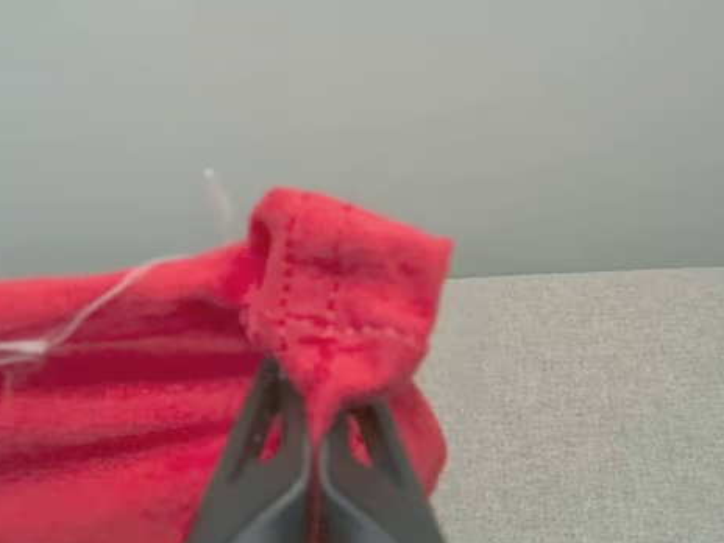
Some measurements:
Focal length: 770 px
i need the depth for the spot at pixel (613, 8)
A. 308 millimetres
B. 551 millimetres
B. 551 millimetres
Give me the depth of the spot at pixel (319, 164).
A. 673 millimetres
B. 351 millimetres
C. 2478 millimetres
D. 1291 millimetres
A. 673 millimetres
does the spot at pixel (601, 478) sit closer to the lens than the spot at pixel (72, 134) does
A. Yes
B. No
A. Yes
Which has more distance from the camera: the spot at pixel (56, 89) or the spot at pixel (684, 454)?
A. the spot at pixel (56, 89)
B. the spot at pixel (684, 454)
A. the spot at pixel (56, 89)
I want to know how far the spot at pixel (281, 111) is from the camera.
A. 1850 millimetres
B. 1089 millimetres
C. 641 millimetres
C. 641 millimetres
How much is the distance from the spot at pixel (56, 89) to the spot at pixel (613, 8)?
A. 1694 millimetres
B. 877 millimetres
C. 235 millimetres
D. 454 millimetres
D. 454 millimetres
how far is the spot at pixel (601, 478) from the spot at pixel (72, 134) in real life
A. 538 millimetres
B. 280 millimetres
A. 538 millimetres
